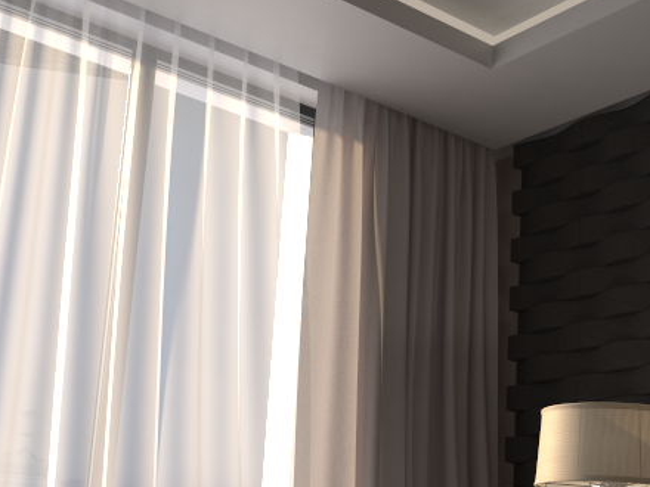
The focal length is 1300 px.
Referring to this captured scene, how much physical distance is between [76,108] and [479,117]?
5.61 feet

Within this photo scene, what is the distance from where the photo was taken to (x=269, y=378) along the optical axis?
14.6 feet

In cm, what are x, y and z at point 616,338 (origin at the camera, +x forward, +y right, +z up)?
(466, 105, -34)

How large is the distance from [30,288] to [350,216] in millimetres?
1346

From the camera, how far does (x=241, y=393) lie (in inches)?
175

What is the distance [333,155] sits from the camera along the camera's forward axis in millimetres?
4790

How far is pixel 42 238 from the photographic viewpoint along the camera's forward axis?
13.0 ft

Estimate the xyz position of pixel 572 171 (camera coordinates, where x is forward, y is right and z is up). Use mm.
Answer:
(5031, 957, 276)

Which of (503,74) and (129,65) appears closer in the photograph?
(129,65)

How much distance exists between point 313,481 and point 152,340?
82 cm

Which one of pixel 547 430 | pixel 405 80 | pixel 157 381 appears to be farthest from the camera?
pixel 405 80

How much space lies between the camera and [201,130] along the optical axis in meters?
4.42

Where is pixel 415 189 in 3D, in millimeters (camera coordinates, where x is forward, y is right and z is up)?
(5061, 354, 209)

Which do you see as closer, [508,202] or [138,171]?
[138,171]

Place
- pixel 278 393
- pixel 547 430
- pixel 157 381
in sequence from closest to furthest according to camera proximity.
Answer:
pixel 547 430 < pixel 157 381 < pixel 278 393

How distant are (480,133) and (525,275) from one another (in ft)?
1.97

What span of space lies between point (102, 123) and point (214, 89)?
54 centimetres

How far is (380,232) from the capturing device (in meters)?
4.85

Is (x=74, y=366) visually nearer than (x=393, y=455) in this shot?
Yes

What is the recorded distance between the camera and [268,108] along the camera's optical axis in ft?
15.2

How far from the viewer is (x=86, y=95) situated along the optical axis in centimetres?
422

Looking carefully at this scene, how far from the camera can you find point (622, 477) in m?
3.62

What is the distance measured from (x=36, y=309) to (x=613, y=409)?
173cm
